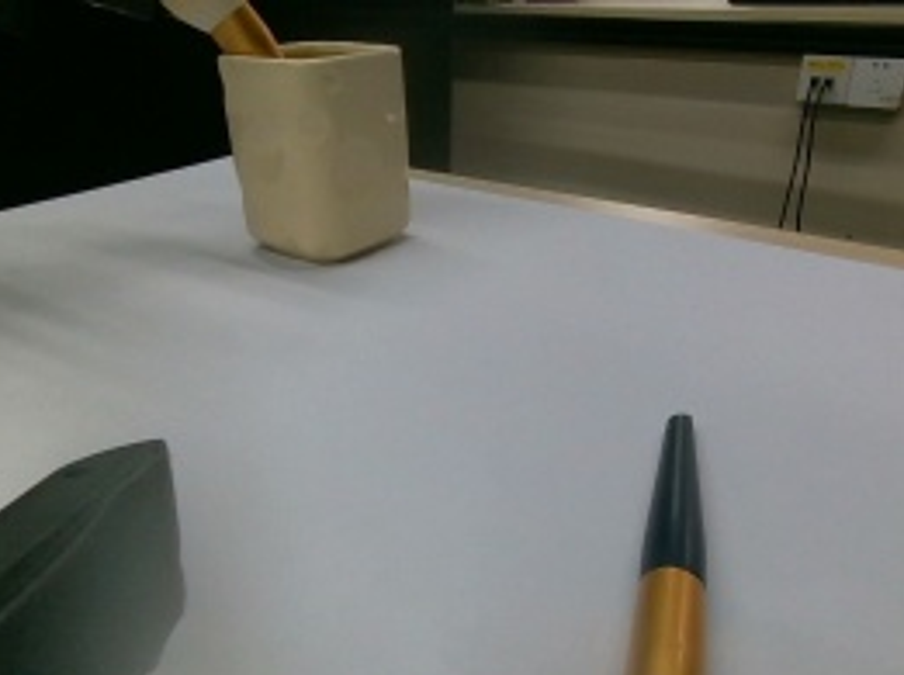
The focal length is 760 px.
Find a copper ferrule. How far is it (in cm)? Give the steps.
Position in the image: (670, 628)
Edges: (636, 638), (704, 645)
Size in the image = sqrt((704 - 636)**2 + (645 - 638)**2) = 68 px
Real size ~ 1.5 cm
Distance from the camera = focal length * real size / size in the image = 760 * 1.5 / 68 = 16.8 cm
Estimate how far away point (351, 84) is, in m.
0.391
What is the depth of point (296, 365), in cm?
32.4
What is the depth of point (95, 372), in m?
0.323
